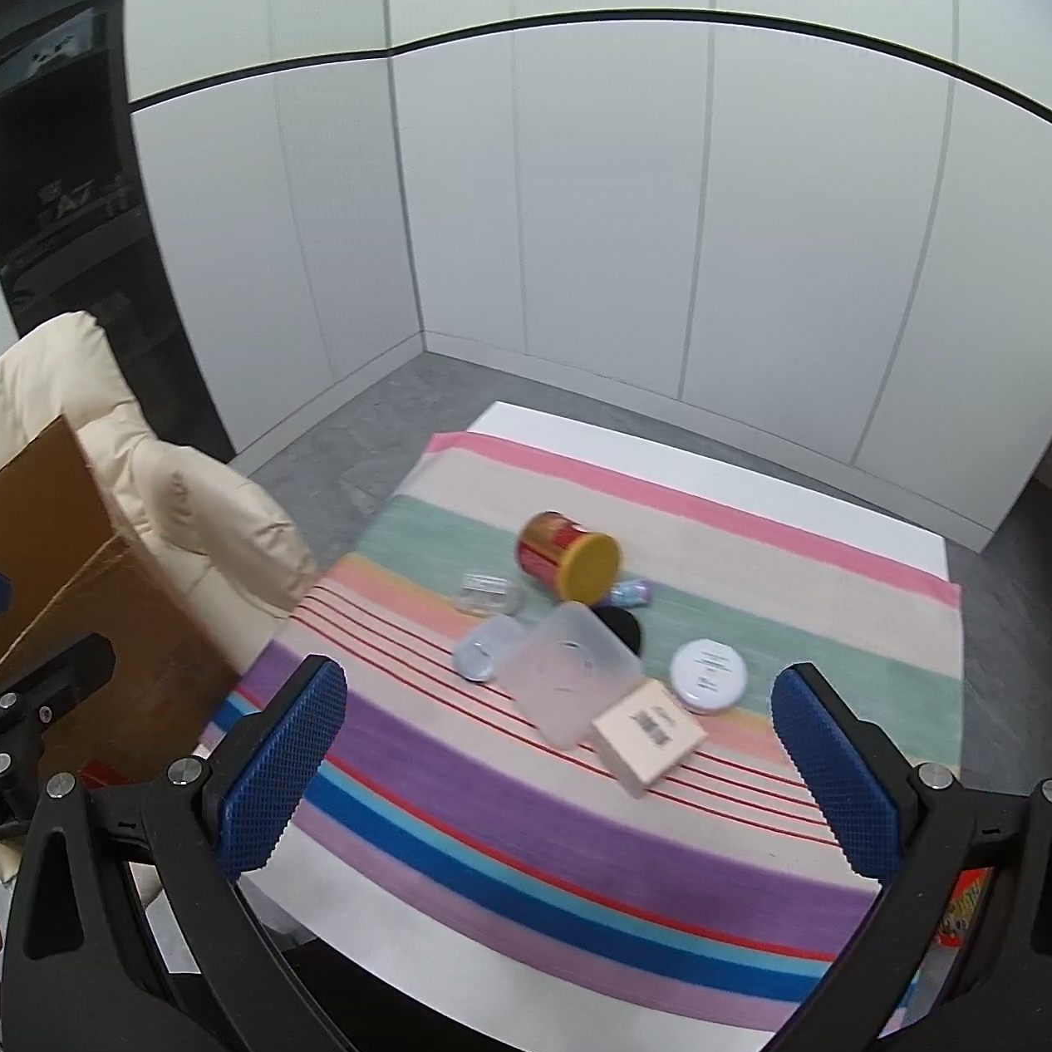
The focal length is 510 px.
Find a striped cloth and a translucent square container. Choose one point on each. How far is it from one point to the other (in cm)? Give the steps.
Striped cloth: at (708, 898), depth ≈ 24.0 cm
Translucent square container: at (569, 669), depth ≈ 32.5 cm
Difference across the image ≈ 16.0 cm
Depth difference = 32.5 − 24.0 = 8.5 cm
Distance = √(difference across the image² + depth difference²) = √(16.0² + 8.5²) = 18.1 cm
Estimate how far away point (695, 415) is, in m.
1.26
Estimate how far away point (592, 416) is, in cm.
135.4
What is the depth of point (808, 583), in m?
0.41
